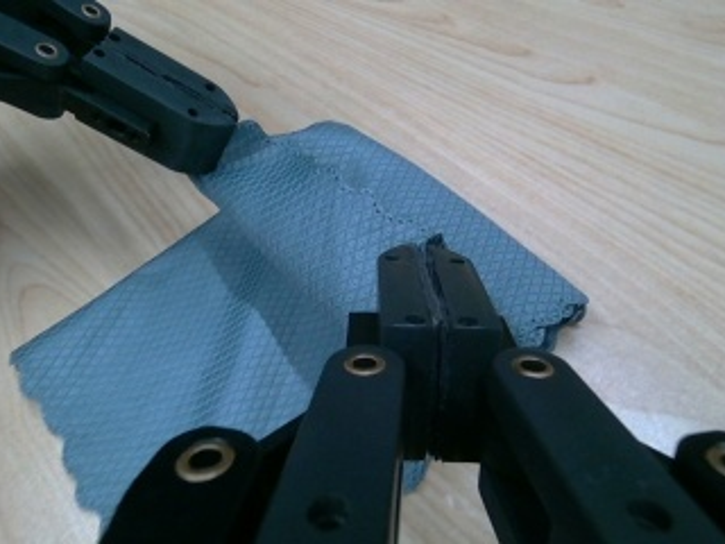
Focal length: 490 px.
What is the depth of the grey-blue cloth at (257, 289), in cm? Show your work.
True size ≈ 15.3 cm
Edge pixels: (21, 383), (467, 206)
Size in the image = sqrt((467 - 21)^2 + (383 - 206)^2) = 480 px
Distance = focal length * true size / size in the image = 490 * 15.3 / 480 = 15.6 cm
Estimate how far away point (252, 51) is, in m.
0.253
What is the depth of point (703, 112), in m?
0.193
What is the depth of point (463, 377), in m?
0.076
